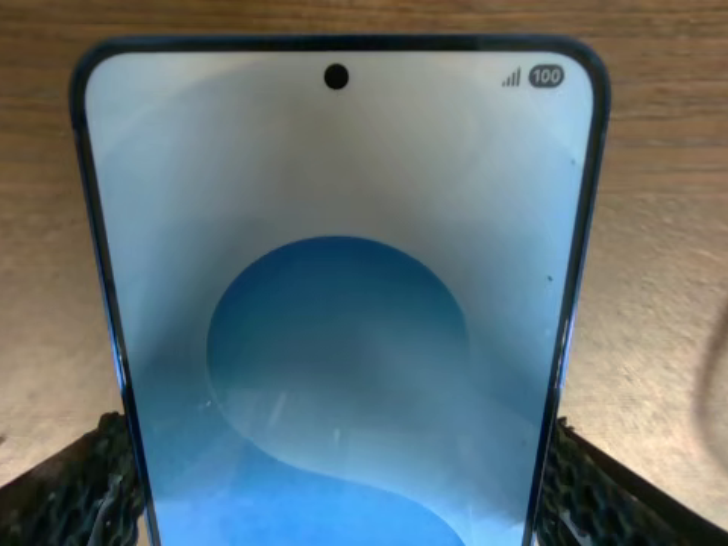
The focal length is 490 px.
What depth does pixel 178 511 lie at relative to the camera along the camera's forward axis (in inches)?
3.54

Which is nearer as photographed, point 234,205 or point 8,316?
point 234,205

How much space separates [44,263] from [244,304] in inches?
4.27

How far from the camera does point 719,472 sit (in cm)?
18.4

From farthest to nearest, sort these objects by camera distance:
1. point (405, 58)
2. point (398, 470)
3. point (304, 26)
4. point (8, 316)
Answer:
point (8, 316) > point (304, 26) > point (398, 470) > point (405, 58)

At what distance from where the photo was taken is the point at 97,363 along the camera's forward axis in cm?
16.0

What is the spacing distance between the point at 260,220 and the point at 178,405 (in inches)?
1.40

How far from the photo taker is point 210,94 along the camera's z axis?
2.61 inches

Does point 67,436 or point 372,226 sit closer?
point 372,226

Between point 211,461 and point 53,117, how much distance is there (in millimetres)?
110

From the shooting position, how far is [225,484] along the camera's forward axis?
0.087m

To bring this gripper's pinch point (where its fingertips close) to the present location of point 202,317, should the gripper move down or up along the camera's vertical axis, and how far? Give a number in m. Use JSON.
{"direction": "up", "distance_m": 0.027}

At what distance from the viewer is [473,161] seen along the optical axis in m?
0.069

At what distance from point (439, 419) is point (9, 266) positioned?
14.1 centimetres

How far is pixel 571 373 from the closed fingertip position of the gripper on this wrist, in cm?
10.3

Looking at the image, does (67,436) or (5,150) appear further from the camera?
(67,436)

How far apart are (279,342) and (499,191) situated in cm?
4.0

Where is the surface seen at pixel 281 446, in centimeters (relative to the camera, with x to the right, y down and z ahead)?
(-1.4, 3.0, 8.5)

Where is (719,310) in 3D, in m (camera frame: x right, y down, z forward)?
(0.117, 0.012, 0.163)

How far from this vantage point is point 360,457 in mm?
85

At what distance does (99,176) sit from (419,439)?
2.56 inches

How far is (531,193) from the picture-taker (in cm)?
7.1

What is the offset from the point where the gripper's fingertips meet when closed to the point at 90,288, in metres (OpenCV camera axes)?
(-0.083, -0.029, 0.057)

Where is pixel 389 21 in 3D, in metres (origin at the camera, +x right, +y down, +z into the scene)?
(0.007, -0.067, 0.132)

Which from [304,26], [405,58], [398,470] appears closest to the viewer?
[405,58]

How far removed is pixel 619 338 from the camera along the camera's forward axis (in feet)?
0.541

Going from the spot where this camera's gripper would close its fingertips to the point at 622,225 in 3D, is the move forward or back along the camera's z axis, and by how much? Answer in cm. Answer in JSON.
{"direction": "forward", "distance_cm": 5.7}
